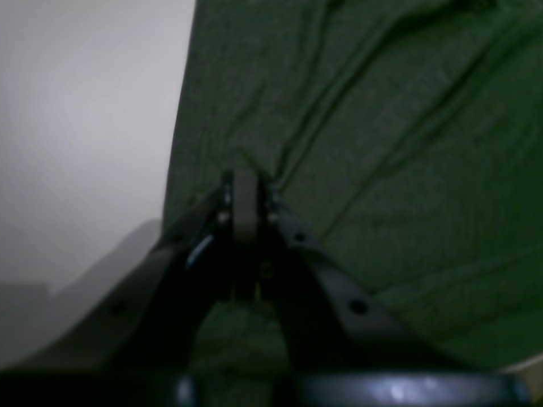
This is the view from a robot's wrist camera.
[INFO] front-most of the spot at (335,45), the spot at (504,281): the spot at (335,45)
[INFO] depth at the spot at (388,147): 23 cm
[INFO] straight-line distance the spot at (388,147) to the spot at (1,98): 24 cm
[INFO] the spot at (1,98) camera distance: 15 cm
[INFO] depth reading for the spot at (221,30): 19 cm
[INFO] the spot at (353,104) range from camera: 22 cm
[INFO] the spot at (78,215) camera depth: 16 cm
[INFO] estimated 3D distance, the spot at (353,104) to the spot at (504,281): 19 cm
